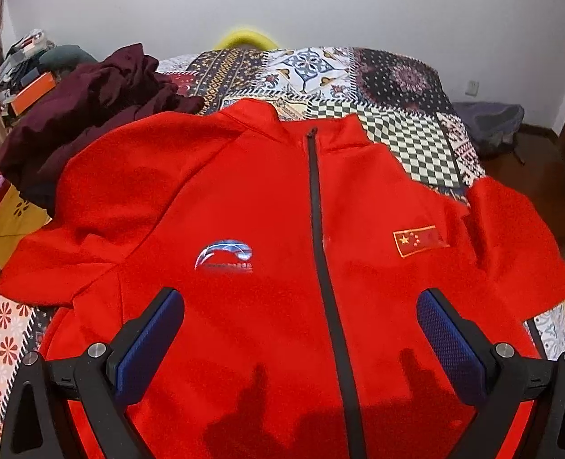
From the camera's viewpoint, the closer of the red jacket seen at (262,231) and the spot at (314,330) is the spot at (314,330).
Depth-wise, of the patchwork bed seen at (401,142) and the spot at (480,50), the nearer is the patchwork bed seen at (401,142).
Out of the spot at (434,303) and the spot at (430,200), the one further from the camera is the spot at (430,200).
From the viewpoint of this photo, the spot at (499,70) is ninety-seven centimetres away.
The range from the camera to the spot at (513,68) is ninety-three centimetres.
By my estimate, the spot at (277,106) is forty-seven centimetres from the camera.
